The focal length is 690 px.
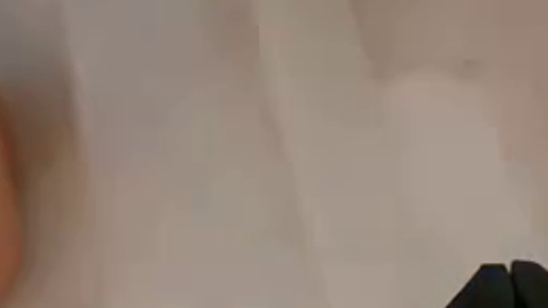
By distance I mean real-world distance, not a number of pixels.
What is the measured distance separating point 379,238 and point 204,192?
0.084 meters

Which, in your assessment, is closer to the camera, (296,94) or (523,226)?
(523,226)

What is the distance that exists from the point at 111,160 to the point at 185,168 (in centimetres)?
3.6

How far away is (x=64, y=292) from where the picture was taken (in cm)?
33.2

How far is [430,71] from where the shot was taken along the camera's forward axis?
32.6 cm

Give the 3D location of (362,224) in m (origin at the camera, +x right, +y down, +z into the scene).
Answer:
(0.040, 0.032, 0.308)

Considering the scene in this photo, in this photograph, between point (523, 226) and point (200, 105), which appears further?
point (200, 105)

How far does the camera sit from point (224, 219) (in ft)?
1.068

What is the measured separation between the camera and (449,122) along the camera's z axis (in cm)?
31.4

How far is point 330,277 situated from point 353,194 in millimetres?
39

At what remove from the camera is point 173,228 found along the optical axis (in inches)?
13.00

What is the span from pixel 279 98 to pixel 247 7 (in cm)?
5.5

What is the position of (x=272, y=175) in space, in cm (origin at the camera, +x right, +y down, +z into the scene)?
(0.1, 1.0, 32.7)

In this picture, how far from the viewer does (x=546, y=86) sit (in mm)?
308

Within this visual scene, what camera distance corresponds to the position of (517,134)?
30.4cm

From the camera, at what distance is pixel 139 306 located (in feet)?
1.053

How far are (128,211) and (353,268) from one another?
0.355 ft

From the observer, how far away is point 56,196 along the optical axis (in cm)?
35.0

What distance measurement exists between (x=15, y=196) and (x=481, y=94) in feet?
0.720

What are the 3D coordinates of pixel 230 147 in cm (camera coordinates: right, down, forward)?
(-1.9, -0.3, 33.7)
